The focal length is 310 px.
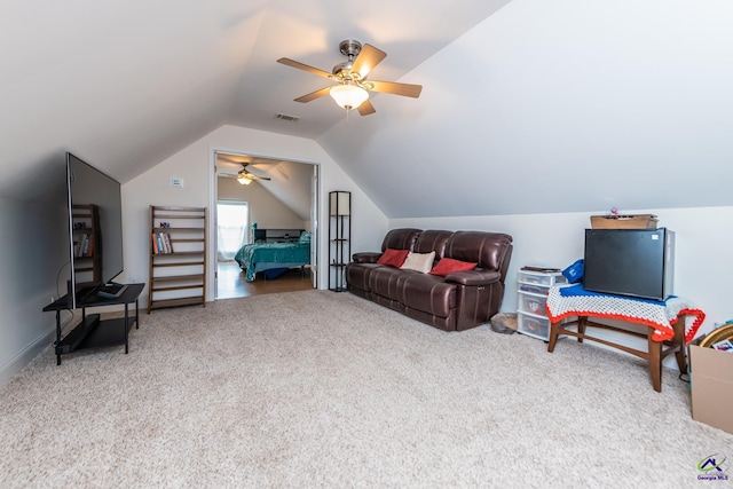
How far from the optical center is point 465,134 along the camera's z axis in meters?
3.05

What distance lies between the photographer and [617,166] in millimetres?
2404

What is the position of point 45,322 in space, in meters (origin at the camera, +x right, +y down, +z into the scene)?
(-2.78, 0.67, 2.71)

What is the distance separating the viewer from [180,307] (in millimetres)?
4016

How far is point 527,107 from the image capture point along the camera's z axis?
2441mm

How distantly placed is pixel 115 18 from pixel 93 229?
1677mm

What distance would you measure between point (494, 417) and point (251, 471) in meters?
1.27

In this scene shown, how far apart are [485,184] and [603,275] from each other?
1.50 m

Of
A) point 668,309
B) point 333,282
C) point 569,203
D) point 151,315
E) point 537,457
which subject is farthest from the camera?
point 333,282

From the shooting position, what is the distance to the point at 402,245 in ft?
15.6

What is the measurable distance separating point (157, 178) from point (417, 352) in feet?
12.7

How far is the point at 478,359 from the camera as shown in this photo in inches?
99.1

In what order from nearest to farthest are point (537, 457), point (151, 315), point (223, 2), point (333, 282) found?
point (537, 457), point (223, 2), point (151, 315), point (333, 282)

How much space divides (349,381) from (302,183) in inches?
233

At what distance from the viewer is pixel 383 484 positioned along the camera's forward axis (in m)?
1.29

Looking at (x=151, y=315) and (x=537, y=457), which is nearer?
(x=537, y=457)

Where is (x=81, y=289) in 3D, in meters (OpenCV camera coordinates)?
(-1.98, 0.31, 2.18)

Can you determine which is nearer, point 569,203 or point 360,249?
point 569,203

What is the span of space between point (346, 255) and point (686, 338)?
4.19 meters

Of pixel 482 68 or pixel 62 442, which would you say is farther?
pixel 482 68

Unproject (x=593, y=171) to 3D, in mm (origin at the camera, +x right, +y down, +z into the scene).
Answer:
(1848, -596, 2551)

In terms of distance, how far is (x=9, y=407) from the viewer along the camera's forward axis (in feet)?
5.89

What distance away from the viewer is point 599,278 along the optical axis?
244cm
